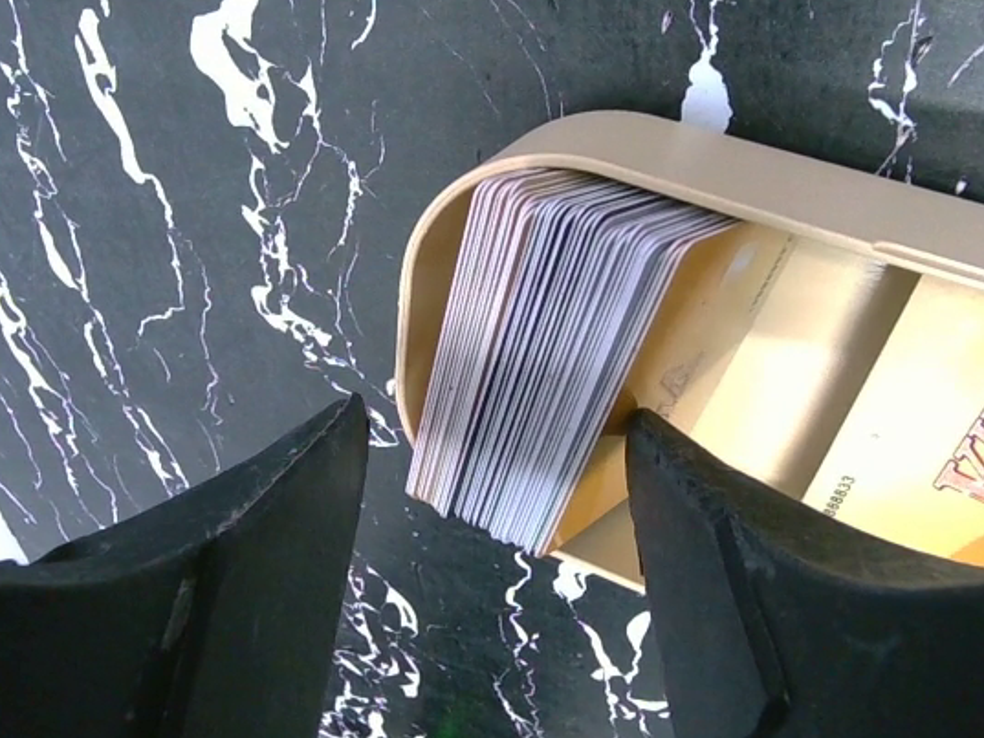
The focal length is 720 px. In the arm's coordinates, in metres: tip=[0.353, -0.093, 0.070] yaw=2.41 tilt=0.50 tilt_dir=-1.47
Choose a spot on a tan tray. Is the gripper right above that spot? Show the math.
Tan tray: at (907, 227)
Where the gripper would land: (492, 420)
Offset right in the picture ≈ 0.067 m
Offset up in the picture ≈ 0.047 m
Picture right, in the arm's axes = (cos(yaw), sin(yaw)) = (cos(2.41), sin(2.41)) = (-0.744, 0.668)
Picture up, in the arm's axes = (-sin(yaw), cos(yaw)) = (-0.668, -0.744)
Move = offset right · picture right + offset up · picture up = 0.067 · (-0.744, 0.668) + 0.047 · (-0.668, -0.744) = (-0.081, 0.010) m
Goal = tip + move = (0.353, -0.093) + (-0.081, 0.010) = (0.272, -0.083) m
Length of the move = √((-0.081)² + 0.010²) = 0.082 m
Lined up (within 0.02 m)? 0.082 ≥ 0.02, so no
